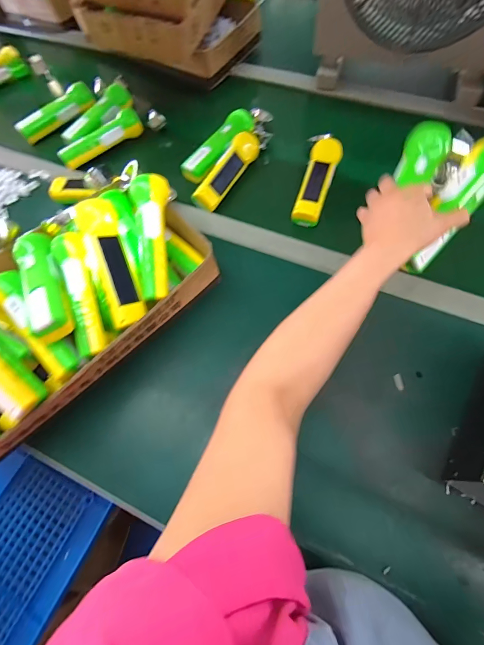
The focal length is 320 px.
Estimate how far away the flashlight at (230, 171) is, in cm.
58.0
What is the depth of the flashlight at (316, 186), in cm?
56.3
